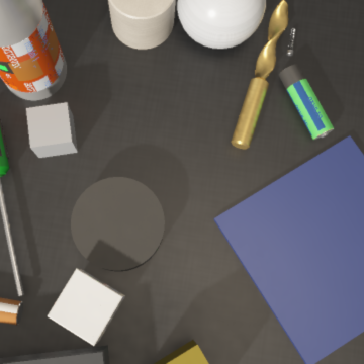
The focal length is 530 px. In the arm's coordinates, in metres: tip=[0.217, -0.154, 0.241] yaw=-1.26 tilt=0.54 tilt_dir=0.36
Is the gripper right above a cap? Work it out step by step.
Cap: at (117, 223)
Going straight down, the gripper lands at: (147, 291)
Gap right in the image ≈ -0.018 m
Gap up in the image ≈ 0.042 m
Image right, in the arm's axes = (cos(yaw), sin(yaw)) = (cos(-1.26), sin(-1.26)) = (0.306, -0.952)
Image up, in the arm's axes = (-sin(yaw), cos(yaw)) = (0.952, 0.306)
Move = gap right * image right + gap up * image up = -0.018 * (0.306, -0.952) + 0.042 * (0.952, 0.306) = (0.034, 0.030) m
Target = tip + move = (0.217, -0.154) + (0.034, 0.030) = (0.251, -0.124) m
Length of the move = sqrt(0.034^2 + 0.030^2) = 0.045 m
Lined up (within 0.02 m)? 0.045 >= 0.02, so no
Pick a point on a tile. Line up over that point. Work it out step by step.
Tile: at (328, 249)
Going straight down, the gripper lands at: (147, 291)
Gap right in the image ≈ 0.114 m
Gap up in the image ≈ 0.025 m
Image right, in the arm's axes = (cos(yaw), sin(yaw)) = (cos(-1.26), sin(-1.26)) = (0.306, -0.952)
Image up, in the arm's axes = (-sin(yaw), cos(yaw)) = (0.952, 0.306)
Move = gap right * image right + gap up * image up = 0.114 * (0.306, -0.952) + 0.025 * (0.952, 0.306) = (0.059, -0.101) m
Target = tip + move = (0.217, -0.154) + (0.059, -0.101) = (0.276, -0.255) m
Length of the move = sqrt(0.059^2 + (-0.101)^2) = 0.117 m
Lined up already (within 0.02 m)? 0.117 >= 0.02, so no
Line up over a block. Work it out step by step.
Block: at (86, 306)
Going straight down, the gripper lands at: (147, 291)
Gap right in the image ≈ -0.035 m
Gap up in the image ≈ -0.008 m
Image right, in the arm's axes = (cos(yaw), sin(yaw)) = (cos(-1.26), sin(-1.26)) = (0.306, -0.952)
Image up, in the arm's axes = (-sin(yaw), cos(yaw)) = (0.952, 0.306)
Move = gap right * image right + gap up * image up = -0.035 * (0.306, -0.952) + (-0.008) * (0.952, 0.306) = (-0.018, 0.031) m
Target = tip + move = (0.217, -0.154) + (-0.018, 0.031) = (0.199, -0.123) m
Length of the move = sqrt((-0.018)^2 + 0.031^2) = 0.036 m
Lined up already (within 0.02 m)? 0.036 >= 0.02, so no
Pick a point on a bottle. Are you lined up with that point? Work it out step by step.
Bottle: at (17, 44)
Going straight down, the gripper lands at: (147, 291)
Gap right in the image ≈ -0.066 m
Gap up in the image ≈ 0.131 m
Image right, in the arm's axes = (cos(yaw), sin(yaw)) = (cos(-1.26), sin(-1.26)) = (0.306, -0.952)
Image up, in the arm's axes = (-sin(yaw), cos(yaw)) = (0.952, 0.306)
Move = gap right * image right + gap up * image up = -0.066 * (0.306, -0.952) + 0.131 * (0.952, 0.306) = (0.105, 0.103) m
Target = tip + move = (0.217, -0.154) + (0.105, 0.103) = (0.322, -0.051) m
Length of the move = sqrt(0.105^2 + 0.103^2) = 0.147 m
Lined up (within 0.02 m)? 0.147 >= 0.02, so no
